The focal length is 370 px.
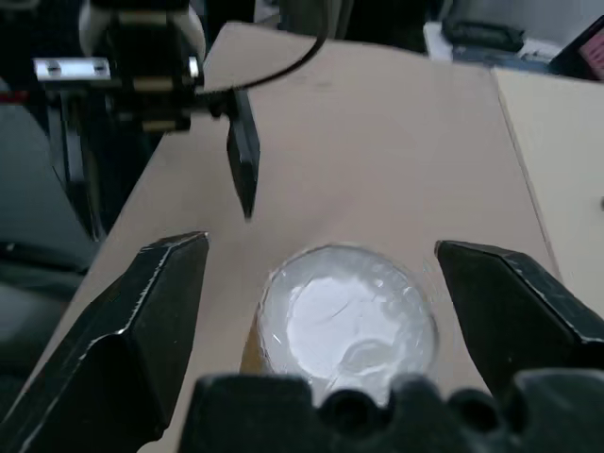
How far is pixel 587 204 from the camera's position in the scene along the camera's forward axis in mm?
377

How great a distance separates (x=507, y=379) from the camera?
0.234ft

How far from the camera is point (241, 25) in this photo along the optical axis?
0.523 m

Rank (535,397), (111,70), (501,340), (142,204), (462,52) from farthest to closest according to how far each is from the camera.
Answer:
(462,52) → (142,204) → (111,70) → (501,340) → (535,397)

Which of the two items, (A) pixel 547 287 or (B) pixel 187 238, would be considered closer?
(A) pixel 547 287

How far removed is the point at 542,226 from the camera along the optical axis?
353mm

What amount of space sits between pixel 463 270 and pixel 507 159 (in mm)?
391

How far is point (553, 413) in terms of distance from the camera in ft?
0.157

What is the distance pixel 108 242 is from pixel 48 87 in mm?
145

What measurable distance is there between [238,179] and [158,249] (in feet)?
0.427

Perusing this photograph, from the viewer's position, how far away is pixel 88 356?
0.055 metres

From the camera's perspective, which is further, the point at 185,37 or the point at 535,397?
the point at 185,37

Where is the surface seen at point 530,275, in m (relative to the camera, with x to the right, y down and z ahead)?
(0.044, 0.009, 0.069)

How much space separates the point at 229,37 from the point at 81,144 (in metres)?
0.388

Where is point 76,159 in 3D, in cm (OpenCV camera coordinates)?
(-10.0, -3.0, 16.7)

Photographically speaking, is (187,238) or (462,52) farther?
(462,52)

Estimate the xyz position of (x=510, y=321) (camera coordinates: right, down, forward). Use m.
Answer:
(0.041, 0.018, 0.071)

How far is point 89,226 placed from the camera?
0.547 feet

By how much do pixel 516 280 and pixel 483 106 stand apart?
1.617 feet

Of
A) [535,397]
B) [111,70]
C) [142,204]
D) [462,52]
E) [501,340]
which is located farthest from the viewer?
[462,52]

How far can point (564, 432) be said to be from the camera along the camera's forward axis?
4.6 cm

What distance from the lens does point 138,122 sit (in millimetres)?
208

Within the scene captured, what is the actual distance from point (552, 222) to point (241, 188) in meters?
0.317
